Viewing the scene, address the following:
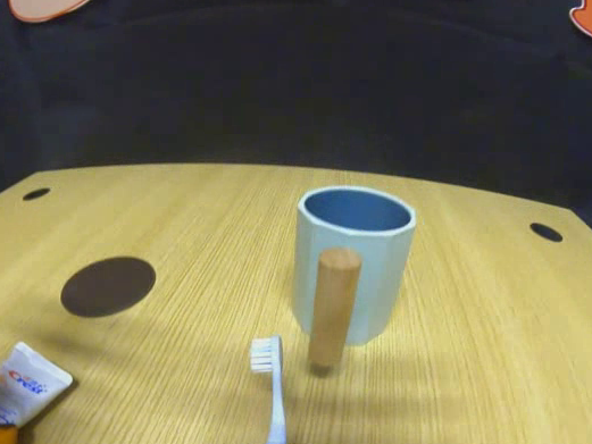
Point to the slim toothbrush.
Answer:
(273, 390)

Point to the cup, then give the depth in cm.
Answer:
(355, 265), 17.2 cm

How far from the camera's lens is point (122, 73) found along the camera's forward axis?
0.463 m

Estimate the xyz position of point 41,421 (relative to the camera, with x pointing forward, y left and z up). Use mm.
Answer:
(155, 164, -136)

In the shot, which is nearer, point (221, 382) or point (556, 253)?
point (221, 382)

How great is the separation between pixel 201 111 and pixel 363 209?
1.177 feet

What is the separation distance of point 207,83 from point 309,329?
41.3 cm

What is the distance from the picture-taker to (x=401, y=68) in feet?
1.412

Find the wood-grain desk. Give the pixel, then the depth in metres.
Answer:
(497, 425), 0.173 metres

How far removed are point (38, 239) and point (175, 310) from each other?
0.837 feet

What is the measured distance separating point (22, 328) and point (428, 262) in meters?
0.386

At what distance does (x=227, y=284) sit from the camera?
0.299 metres

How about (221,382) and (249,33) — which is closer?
(221,382)

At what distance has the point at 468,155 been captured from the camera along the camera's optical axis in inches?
19.93

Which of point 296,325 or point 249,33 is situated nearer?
point 296,325

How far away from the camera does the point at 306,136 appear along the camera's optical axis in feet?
1.736

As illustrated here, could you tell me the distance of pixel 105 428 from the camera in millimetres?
160

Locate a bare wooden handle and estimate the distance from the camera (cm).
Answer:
(333, 308), 18.2 cm

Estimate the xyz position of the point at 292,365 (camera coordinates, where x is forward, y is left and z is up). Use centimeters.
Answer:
(22.2, 0.1, -10.6)

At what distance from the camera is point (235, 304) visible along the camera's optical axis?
275 mm

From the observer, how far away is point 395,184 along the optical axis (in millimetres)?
533
